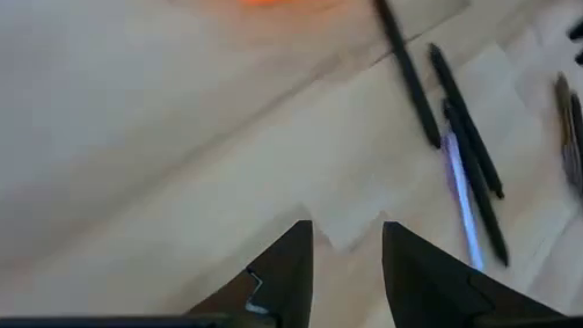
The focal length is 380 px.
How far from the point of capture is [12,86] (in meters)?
0.198

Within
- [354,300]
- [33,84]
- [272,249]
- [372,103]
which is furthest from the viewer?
[372,103]

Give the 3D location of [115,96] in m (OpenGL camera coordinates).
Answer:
(-0.099, 0.038, -0.217)

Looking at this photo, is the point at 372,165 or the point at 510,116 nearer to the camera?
the point at 372,165

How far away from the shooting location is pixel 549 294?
304mm

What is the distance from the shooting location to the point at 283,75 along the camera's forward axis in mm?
271

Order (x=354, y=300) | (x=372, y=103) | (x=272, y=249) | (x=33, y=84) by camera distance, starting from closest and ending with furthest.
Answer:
(x=272, y=249) → (x=33, y=84) → (x=354, y=300) → (x=372, y=103)

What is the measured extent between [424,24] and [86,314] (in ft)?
1.112

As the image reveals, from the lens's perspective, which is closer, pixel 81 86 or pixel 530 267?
pixel 81 86

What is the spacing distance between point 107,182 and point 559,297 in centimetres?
36.2

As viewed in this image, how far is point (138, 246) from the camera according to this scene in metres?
0.201

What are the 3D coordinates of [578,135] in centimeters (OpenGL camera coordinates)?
(31.2, 3.2, -38.6)

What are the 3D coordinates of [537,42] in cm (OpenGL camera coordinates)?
(28.2, 14.0, -41.3)

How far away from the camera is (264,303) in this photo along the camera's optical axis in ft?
0.200

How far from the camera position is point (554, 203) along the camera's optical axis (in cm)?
34.2

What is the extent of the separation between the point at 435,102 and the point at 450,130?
0.091ft

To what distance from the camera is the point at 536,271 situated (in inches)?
12.01

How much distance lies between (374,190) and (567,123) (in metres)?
0.268

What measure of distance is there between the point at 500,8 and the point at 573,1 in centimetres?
17.2

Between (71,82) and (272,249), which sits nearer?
(272,249)

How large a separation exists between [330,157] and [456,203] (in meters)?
0.115

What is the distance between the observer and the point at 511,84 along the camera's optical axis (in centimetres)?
36.8

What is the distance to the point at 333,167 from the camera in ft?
0.884
